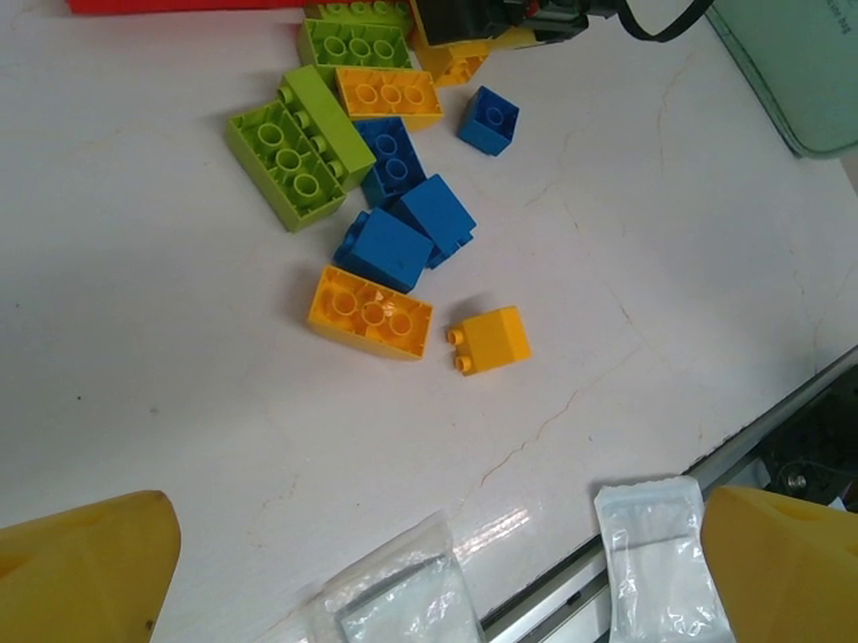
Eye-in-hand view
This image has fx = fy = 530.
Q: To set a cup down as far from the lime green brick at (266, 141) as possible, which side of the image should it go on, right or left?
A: right
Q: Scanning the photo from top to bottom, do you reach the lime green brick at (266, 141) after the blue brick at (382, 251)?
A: no
